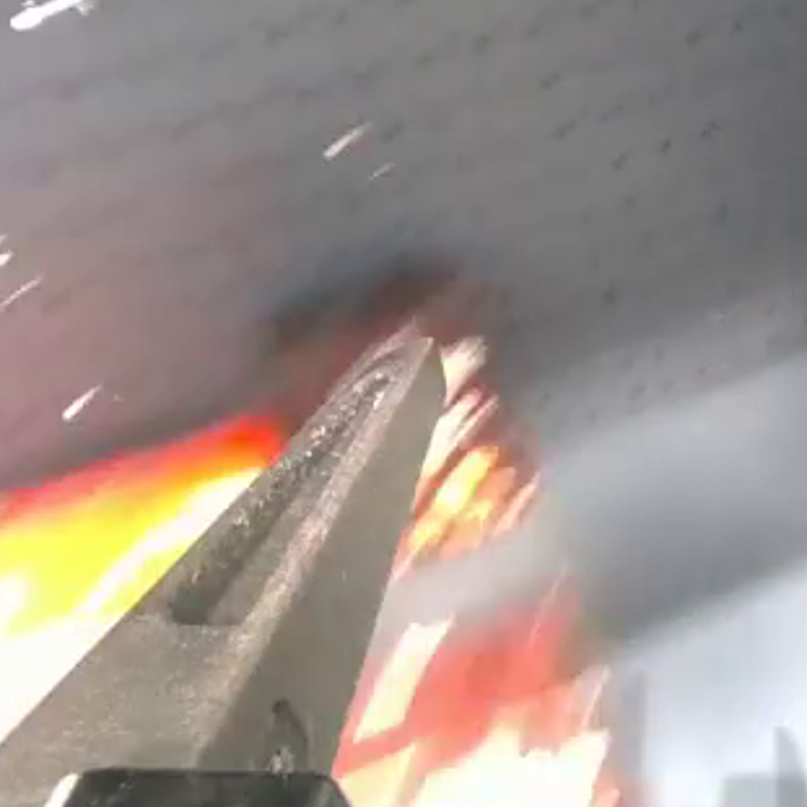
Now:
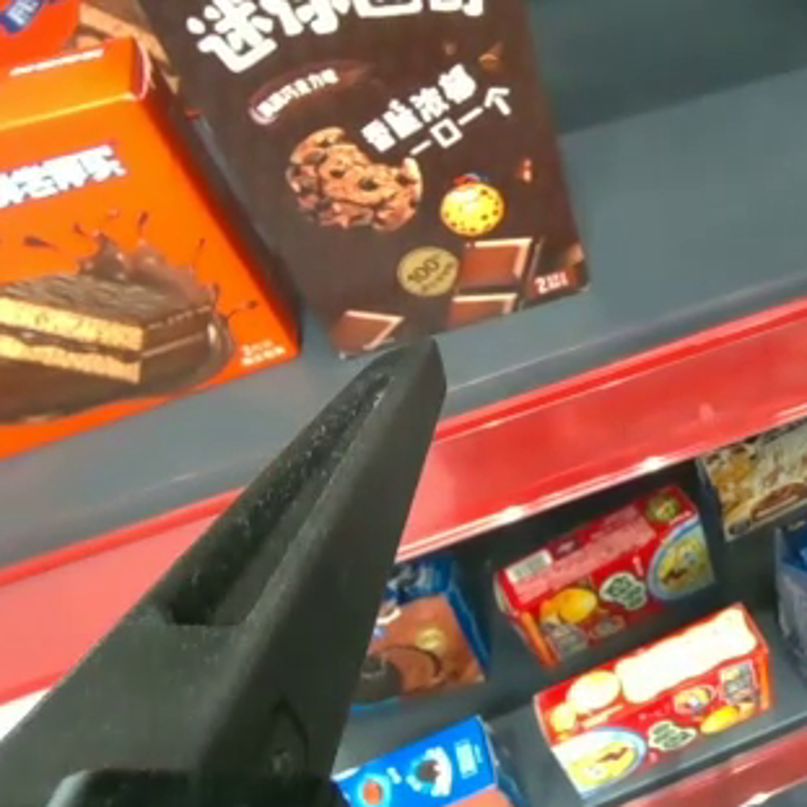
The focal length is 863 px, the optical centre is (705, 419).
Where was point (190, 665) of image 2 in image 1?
on the gripper
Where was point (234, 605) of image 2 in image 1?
on the gripper
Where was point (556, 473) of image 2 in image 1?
out of view
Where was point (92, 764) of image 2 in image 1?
on the gripper
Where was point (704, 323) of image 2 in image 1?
out of view
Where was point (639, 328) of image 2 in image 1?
out of view
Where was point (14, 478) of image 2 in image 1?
out of view
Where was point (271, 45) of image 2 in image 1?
out of view
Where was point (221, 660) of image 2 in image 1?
on the gripper
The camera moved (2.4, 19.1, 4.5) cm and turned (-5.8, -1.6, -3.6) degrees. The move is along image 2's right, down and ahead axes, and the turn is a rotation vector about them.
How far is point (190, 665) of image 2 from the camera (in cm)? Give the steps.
Same point in image 1: it moves with the camera, so can't triangulate
Estimated depth ≈ 7.4 cm
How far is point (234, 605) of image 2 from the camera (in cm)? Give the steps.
Same point in image 1: it moves with the camera, so can't triangulate
Estimated depth ≈ 8.3 cm
